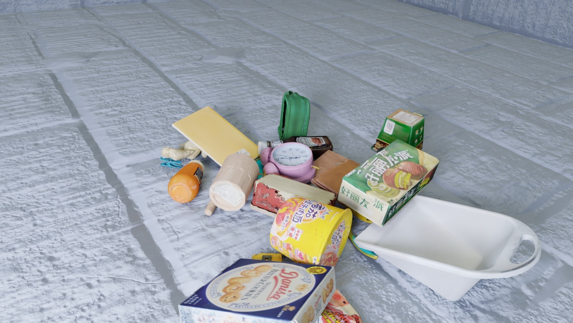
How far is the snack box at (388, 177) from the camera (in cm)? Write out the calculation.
Edges: (354, 211), (419, 149)
True size ~ 19.5 cm
Apparent size = sqrt((419 - 354)**2 + (211 - 149)**2) = 90 px
Focal length ~ 410 px
Distance from the camera = focal length * true size / apparent size = 410 * 19.5 / 90 = 88.8 cm
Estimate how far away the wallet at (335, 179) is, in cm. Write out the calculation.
Edges: (359, 164), (336, 199)
True size ~ 9.6 cm
Apparent size = sqrt((359 - 336)**2 + (199 - 164)**2) = 42 px
Distance from the camera = focal length * true size / apparent size = 410 * 9.6 / 42 = 93.7 cm
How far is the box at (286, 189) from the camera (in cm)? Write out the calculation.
Edges: (257, 179), (332, 204)
True size ~ 16.8 cm
Apparent size = sqrt((332 - 257)**2 + (204 - 179)**2) = 79 px
Distance from the camera = focal length * true size / apparent size = 410 * 16.8 / 79 = 87.2 cm
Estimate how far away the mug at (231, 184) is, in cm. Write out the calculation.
Edges: (240, 153), (210, 215)
True size ~ 14.9 cm
Apparent size = sqrt((240 - 210)**2 + (215 - 153)**2) = 69 px
Distance from the camera = focal length * true size / apparent size = 410 * 14.9 / 69 = 88.5 cm
